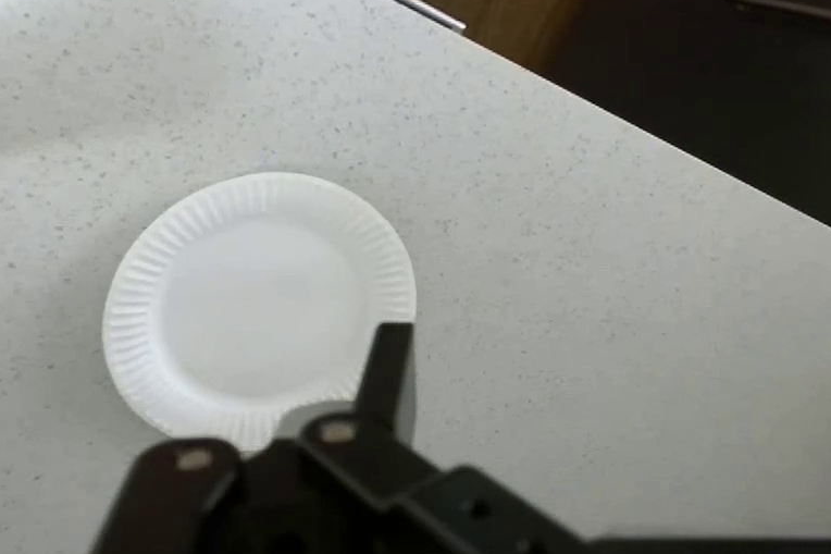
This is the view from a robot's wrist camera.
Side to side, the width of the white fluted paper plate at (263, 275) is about 0.22 m.
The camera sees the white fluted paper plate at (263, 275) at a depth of 0.58 m.
